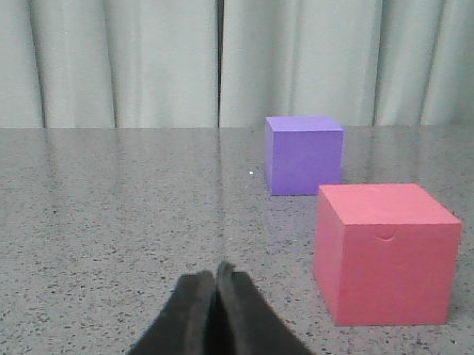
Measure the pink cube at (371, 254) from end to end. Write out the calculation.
Real size ≈ 7.9 cm
Endpoints: (315, 254), (456, 254)
Size in the image = 456 - 315 = 141 px
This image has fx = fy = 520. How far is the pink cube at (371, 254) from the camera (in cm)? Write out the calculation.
Distance from the camera = focal length · real size / size in the image = 520 · 7.9 / 141 = 29.1 cm
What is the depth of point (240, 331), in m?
0.090
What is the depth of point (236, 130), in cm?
70.7
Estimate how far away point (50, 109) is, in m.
0.715
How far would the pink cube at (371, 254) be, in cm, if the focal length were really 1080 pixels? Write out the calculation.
Distance from the camera = focal length · real size / size in the image = 1080 · 7.9 / 141 = 60.5 cm
